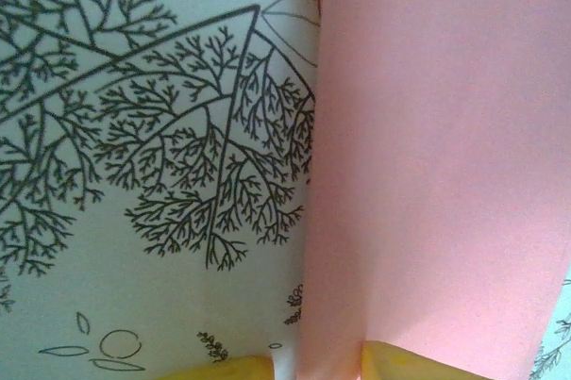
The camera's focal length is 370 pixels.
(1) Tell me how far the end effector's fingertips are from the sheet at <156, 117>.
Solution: Around 6.7 centimetres
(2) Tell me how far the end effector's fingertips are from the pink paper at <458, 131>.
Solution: Around 6.6 centimetres
